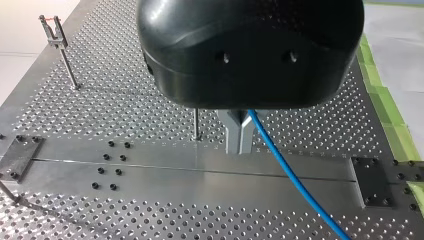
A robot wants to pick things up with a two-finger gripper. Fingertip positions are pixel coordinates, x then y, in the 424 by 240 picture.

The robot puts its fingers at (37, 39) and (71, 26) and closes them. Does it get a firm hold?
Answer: Yes

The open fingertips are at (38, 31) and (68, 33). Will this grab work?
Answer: Yes

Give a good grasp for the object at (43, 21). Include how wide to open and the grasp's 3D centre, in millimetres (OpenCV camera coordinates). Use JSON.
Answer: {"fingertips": [[39, 35], [67, 27]], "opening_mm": 51, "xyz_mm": [-309, -188, 583]}

